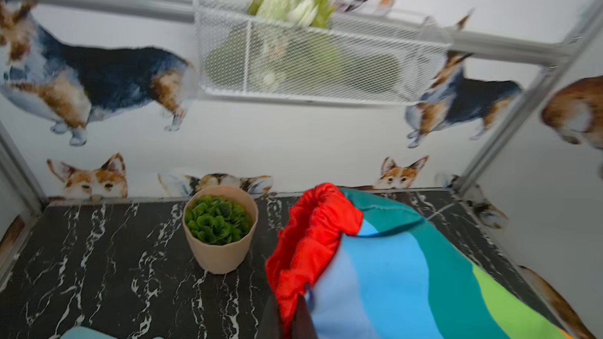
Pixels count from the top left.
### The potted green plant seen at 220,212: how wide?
0.130 metres

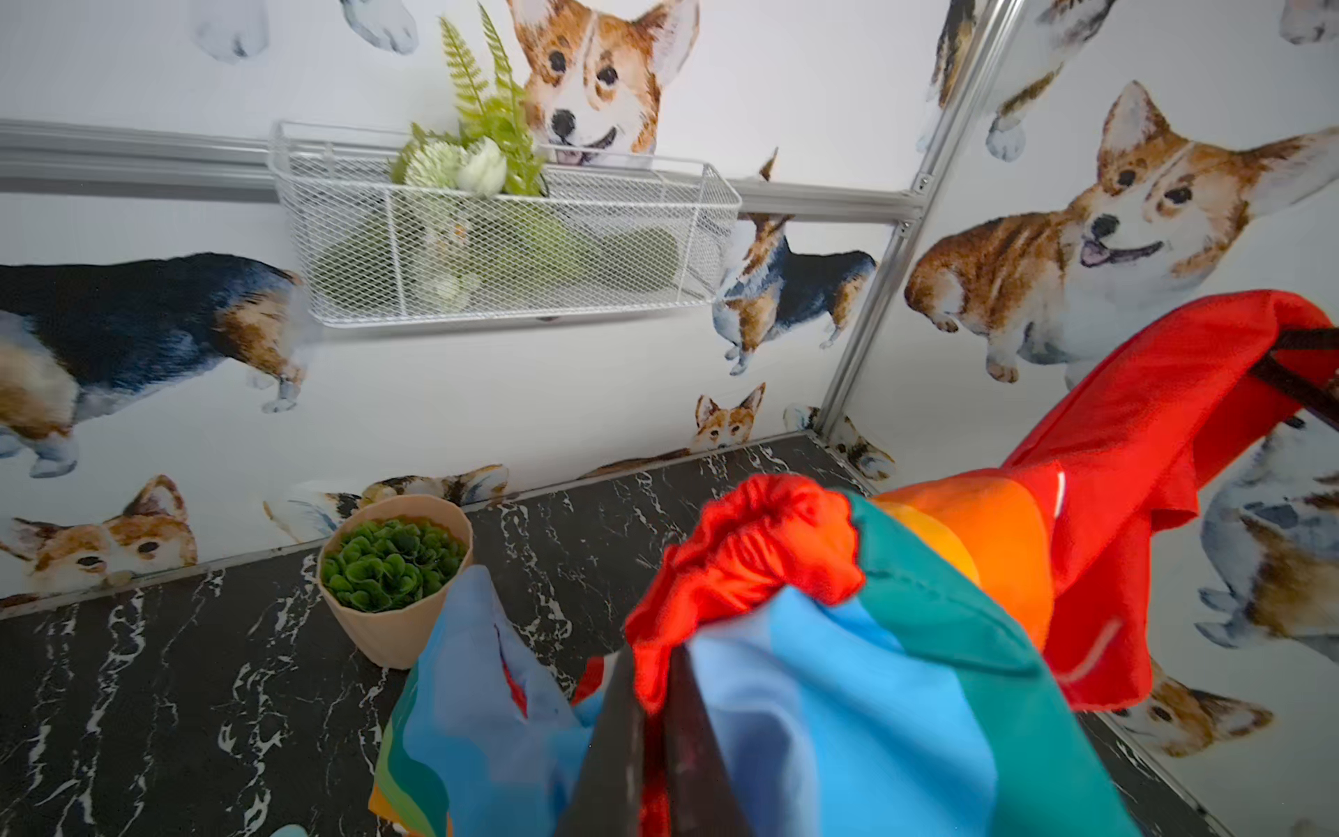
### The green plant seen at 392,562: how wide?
0.082 metres

